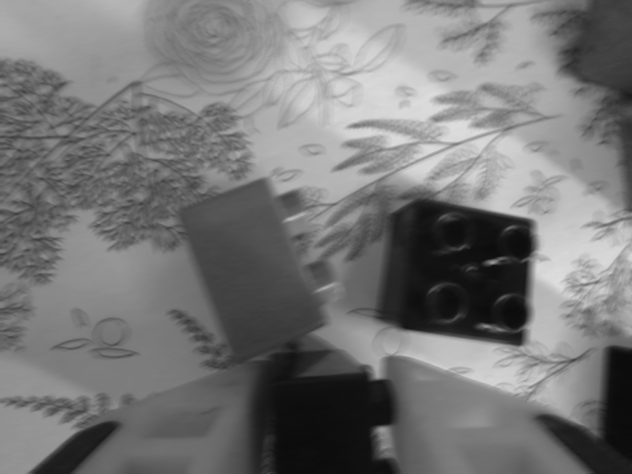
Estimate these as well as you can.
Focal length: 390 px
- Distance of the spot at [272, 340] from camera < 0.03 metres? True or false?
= False
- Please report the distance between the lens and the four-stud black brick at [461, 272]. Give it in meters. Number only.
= 0.090
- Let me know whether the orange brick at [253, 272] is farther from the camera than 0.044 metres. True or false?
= True
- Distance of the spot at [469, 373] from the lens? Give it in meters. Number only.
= 0.108
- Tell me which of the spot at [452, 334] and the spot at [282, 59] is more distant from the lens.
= spot at [282, 59]
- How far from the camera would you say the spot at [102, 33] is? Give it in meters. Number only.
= 0.107
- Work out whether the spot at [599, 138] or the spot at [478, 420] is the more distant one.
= spot at [599, 138]
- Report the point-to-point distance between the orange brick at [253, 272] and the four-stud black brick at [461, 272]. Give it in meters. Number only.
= 0.049
